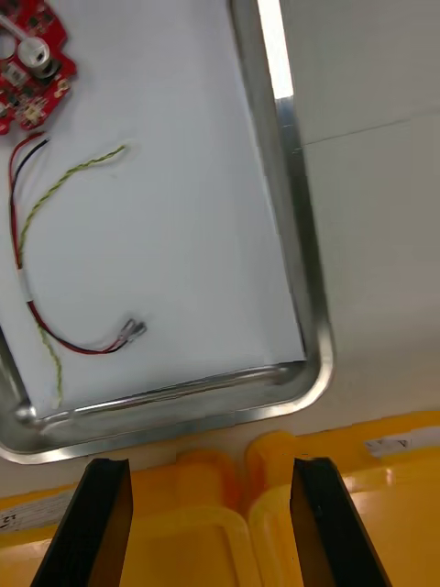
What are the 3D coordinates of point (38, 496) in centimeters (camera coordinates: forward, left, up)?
(29.6, 14.4, -16.8)

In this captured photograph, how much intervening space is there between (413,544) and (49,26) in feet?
1.601

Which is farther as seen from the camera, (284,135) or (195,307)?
(195,307)

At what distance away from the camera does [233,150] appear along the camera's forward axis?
9.39 inches

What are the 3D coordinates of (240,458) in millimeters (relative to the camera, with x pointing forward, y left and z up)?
(298, -23, -136)

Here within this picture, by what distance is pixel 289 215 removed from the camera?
0.234 meters

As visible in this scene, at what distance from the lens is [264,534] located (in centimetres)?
23.5

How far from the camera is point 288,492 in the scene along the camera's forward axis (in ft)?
0.742

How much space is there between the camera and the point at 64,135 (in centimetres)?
23.5

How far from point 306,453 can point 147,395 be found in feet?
0.416

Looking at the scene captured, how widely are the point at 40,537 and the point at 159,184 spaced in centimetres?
24.8

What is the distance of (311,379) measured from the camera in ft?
0.828

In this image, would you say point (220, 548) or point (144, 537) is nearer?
point (144, 537)

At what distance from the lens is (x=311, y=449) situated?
0.889 ft

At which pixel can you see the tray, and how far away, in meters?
(313, 303), 0.236 meters

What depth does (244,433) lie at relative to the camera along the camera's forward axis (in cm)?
29.3

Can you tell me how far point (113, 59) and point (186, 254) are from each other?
0.430ft

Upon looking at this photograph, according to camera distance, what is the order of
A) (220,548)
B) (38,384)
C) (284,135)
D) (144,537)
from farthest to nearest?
(220,548) > (38,384) > (144,537) > (284,135)
